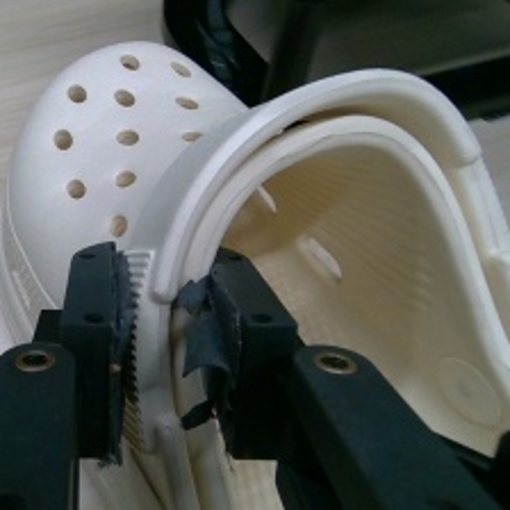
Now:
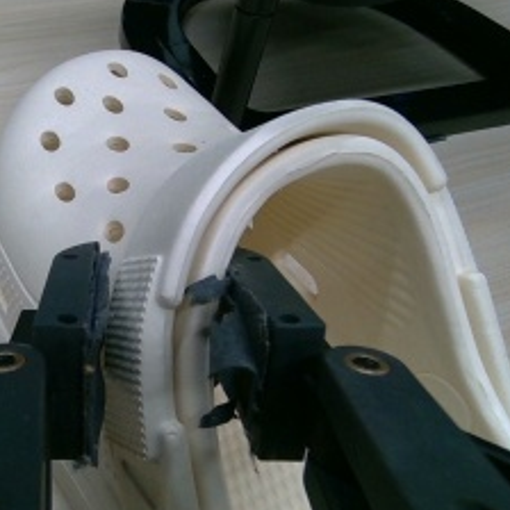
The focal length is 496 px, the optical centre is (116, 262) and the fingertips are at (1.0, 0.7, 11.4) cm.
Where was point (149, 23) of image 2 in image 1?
[190, 12]
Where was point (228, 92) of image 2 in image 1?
[281, 79]
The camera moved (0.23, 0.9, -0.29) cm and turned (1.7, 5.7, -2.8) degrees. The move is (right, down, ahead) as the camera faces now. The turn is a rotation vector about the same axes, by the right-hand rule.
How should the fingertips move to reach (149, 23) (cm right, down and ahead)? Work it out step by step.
Same point in image 1: (190, 12)
Lens distortion: small
Without the rotation = (190, 12) rotated by (-1.7, -5.7, 2.8) degrees = (151, 35)
Disparity in y = 35 - 23 = 12 px
Pixels from centre = 35 - 262 = -227 px
Depth = (focal length · move down - pixels from centre · move ahead) / disparity = (496 · 0.9 - (-227) · (-0.29)) / 12 = (446.4 - 65.83) / 12 = 380.57 / 12 = 31.7 cm
Right of the camera = (x - centre x) · depth / focal length = (149 - 116) · 31.7 / 496 = 2.1 cm
Down from the camera = (y - centre y) · depth / focal length = (23 - 262) · 31.7 / 496 = -15.3 cm
Offset = (right, down, depth) - fingertips = (2.1, -15.3, 31.7) - (1.0, 0.7, 11.4) = (1.1, -16.0, 20.3) cm
Would the fingertips close on that exact spot? no
